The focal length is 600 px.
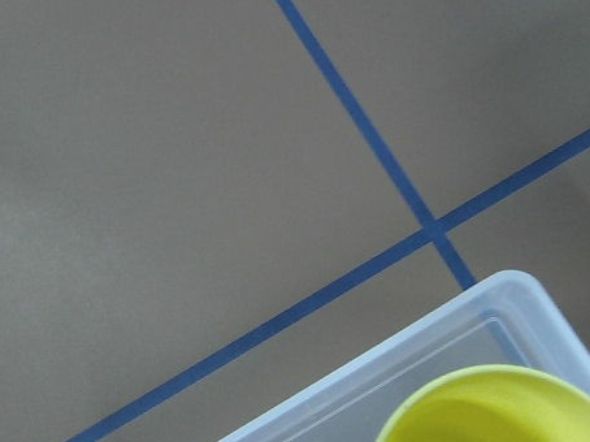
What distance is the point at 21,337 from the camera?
0.441 m

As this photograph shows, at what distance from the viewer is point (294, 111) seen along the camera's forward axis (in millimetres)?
420

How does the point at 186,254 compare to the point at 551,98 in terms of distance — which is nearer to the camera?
the point at 551,98

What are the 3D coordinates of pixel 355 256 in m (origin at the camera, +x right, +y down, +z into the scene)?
(0.039, 0.023, 0.391)

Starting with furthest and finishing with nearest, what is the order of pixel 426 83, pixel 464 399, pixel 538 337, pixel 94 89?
pixel 94 89 > pixel 426 83 > pixel 538 337 > pixel 464 399

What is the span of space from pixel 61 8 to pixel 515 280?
1.328ft

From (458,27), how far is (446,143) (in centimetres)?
8.2

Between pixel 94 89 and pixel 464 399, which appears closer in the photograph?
pixel 464 399

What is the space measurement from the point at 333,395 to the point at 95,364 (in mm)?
167

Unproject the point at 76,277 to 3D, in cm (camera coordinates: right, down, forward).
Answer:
(-15.5, 4.0, 43.9)

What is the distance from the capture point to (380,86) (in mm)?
407

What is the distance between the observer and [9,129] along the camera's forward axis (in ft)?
1.562

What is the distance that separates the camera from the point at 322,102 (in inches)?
16.36

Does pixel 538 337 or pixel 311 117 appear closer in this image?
pixel 538 337

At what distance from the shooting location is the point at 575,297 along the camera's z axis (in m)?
0.354

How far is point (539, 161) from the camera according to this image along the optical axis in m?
0.372

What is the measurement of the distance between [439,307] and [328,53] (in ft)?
0.624

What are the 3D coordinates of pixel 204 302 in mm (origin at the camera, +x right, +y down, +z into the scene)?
(-60, 54, 412)

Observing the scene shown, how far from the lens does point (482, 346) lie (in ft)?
1.184

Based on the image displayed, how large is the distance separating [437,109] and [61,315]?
0.297 meters

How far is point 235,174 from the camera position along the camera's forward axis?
42.2cm

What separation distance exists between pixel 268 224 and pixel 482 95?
16.6cm

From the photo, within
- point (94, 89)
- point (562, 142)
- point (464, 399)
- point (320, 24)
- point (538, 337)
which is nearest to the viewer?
point (464, 399)
